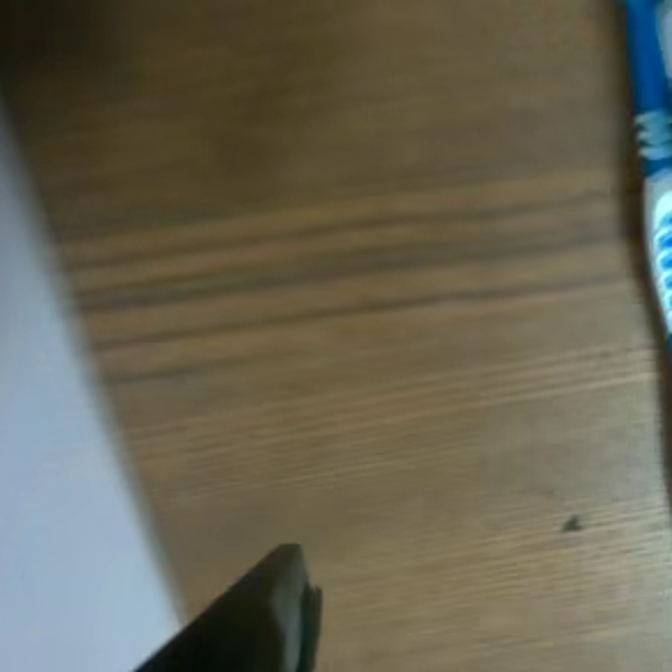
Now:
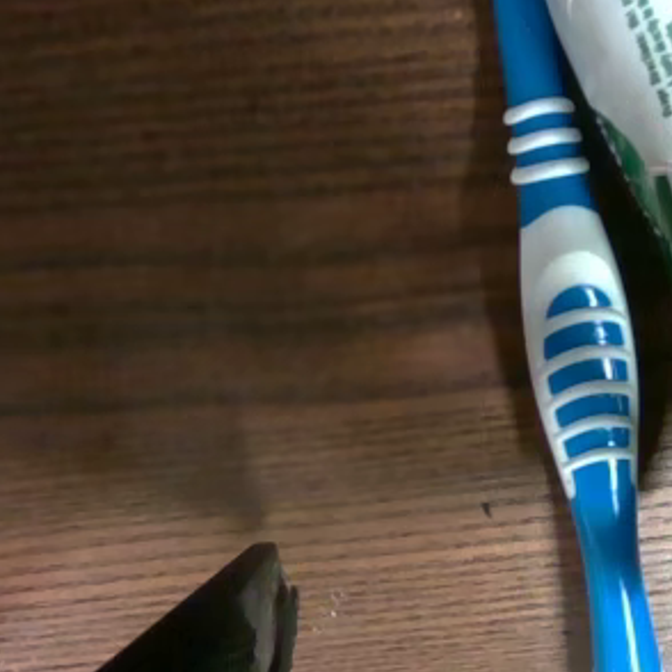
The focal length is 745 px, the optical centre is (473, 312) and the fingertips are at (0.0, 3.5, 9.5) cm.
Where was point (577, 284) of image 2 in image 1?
out of view
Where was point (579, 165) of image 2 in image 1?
out of view
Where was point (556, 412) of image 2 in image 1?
[665, 280]
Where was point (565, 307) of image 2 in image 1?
[670, 220]
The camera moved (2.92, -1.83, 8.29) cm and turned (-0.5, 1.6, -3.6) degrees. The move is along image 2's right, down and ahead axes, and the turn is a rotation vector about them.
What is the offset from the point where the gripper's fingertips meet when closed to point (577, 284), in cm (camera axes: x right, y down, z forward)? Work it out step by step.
Same point in image 1: out of view, so can't triangulate
Depth ≈ 8.8 cm
Right of the camera = (x - centre x) * depth / focal length = (577 - 473) * 8.8 / 745 = 1.2 cm
Down from the camera = (y - centre y) * depth / focal length = (284 - 312) * 8.8 / 745 = -0.3 cm
From the fingertips = (right, down, depth) - fingertips = (1.2, -0.3, 8.8) - (0.0, 3.5, 9.5) = (1.2, -3.8, -0.7) cm
Between the fingers? no
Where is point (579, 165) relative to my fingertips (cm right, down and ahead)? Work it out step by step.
Same point in image 1: out of view, so can't triangulate
Depth ≈ 8.9 cm
Right of the camera = (x - centre x) * depth / focal length = (579 - 473) * 8.9 / 745 = 1.3 cm
Down from the camera = (y - centre y) * depth / focal length = (165 - 312) * 8.9 / 745 = -1.8 cm
From the fingertips = (right, down, depth) - fingertips = (1.3, -1.8, 8.9) - (0.0, 3.5, 9.5) = (1.3, -5.3, -0.6) cm
Between the fingers? no
